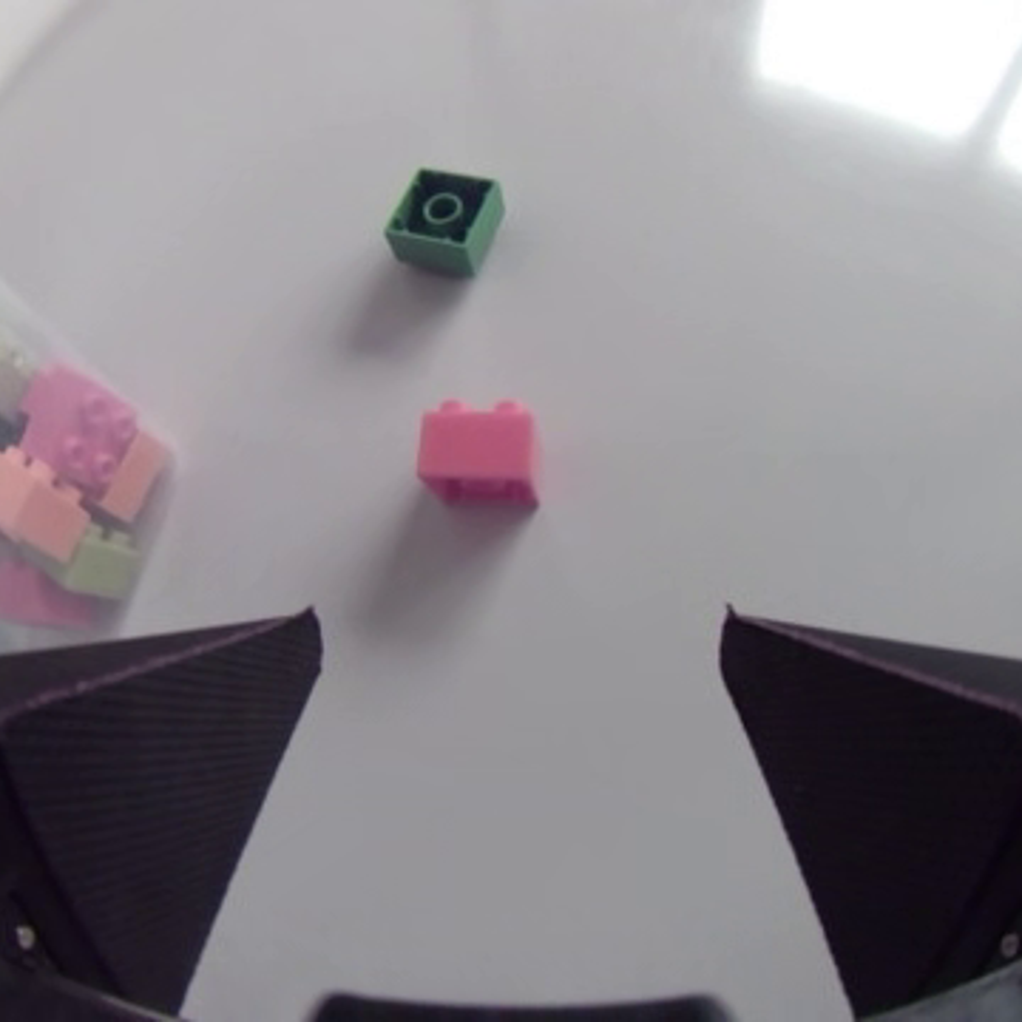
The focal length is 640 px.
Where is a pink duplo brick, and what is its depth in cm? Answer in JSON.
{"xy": [478, 444], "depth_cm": 17.3}
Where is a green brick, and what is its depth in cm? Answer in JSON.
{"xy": [447, 214], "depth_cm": 21.8}
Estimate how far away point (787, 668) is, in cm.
8.2
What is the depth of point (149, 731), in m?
0.058
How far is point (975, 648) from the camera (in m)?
0.168
